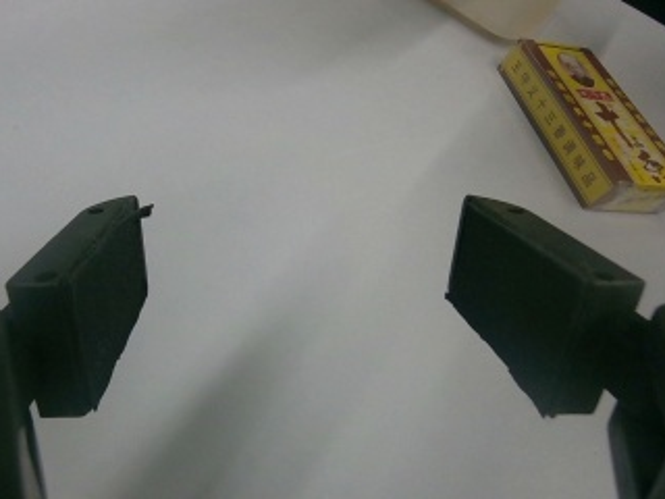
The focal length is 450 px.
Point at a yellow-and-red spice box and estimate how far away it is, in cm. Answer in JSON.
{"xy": [626, 175], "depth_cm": 23.2}
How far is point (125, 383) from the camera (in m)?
0.137
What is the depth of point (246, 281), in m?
0.167
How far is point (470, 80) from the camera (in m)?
0.289
